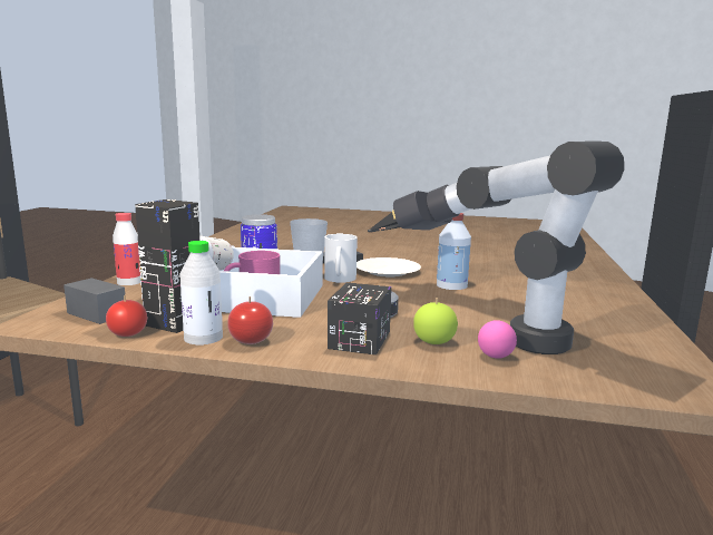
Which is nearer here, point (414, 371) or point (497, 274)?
point (414, 371)

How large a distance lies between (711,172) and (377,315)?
2.000 m

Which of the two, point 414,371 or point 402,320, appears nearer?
point 414,371

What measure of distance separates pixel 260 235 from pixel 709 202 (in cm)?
189.5

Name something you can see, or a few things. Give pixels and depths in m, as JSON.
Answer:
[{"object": "jar", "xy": [259, 232], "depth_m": 1.306}, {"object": "block", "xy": [91, 299], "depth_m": 0.943}, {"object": "bottle", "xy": [453, 255], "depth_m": 1.165}]

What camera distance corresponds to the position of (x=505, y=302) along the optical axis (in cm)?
110.7

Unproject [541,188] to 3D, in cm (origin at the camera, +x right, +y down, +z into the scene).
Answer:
(28.6, -12.1, 86.1)

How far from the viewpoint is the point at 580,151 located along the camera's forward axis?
761mm

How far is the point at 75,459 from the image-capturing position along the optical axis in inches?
68.05

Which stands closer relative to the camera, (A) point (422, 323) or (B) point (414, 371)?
(B) point (414, 371)

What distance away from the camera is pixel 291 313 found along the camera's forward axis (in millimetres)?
1001

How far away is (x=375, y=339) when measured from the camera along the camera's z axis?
2.753 ft

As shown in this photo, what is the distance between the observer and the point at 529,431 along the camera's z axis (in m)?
1.938

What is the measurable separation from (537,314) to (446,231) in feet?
1.152

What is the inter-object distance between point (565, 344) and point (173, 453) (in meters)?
1.368

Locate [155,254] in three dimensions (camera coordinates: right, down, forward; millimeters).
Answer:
(-322, -21, 896)

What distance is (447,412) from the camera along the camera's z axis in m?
2.052

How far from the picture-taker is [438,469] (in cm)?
171.6
